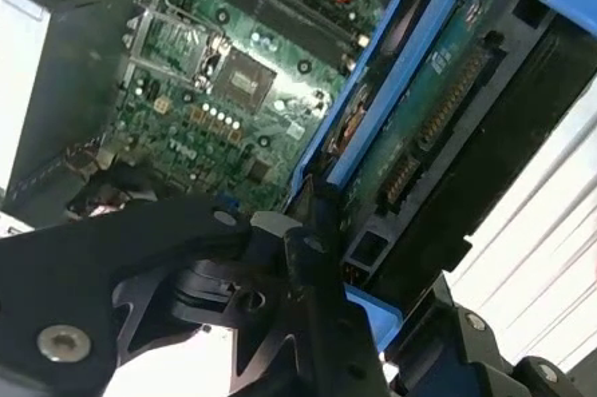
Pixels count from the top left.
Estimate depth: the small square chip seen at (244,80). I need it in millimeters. Roughly 443 mm
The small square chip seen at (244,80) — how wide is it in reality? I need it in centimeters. Roughly 4.2 cm
